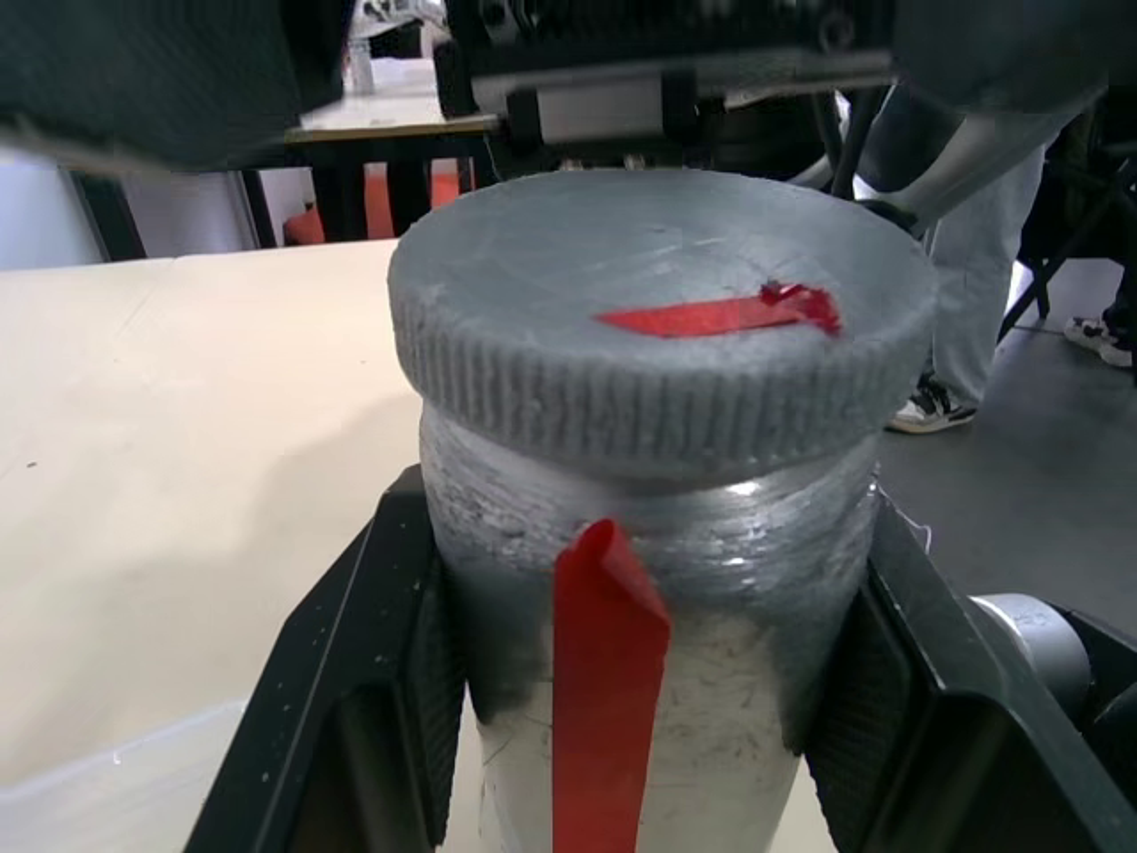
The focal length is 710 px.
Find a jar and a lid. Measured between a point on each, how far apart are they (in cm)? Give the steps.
Jar: at (661, 711), depth ≈ 6.3 cm
Lid: at (533, 258), depth ≈ 6.3 cm
Difference in the image plane ≈ 4.3 cm
Depth difference = 6.3 - 6.3 = 0.0 cm
Straight-line distance = sqrt(difference in the image plane^2 + depth difference^2) = sqrt(4.3^2 + 0.0^2) = 4.3 cm
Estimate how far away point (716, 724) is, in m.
0.065
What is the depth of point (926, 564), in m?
0.067
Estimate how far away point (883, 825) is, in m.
0.065
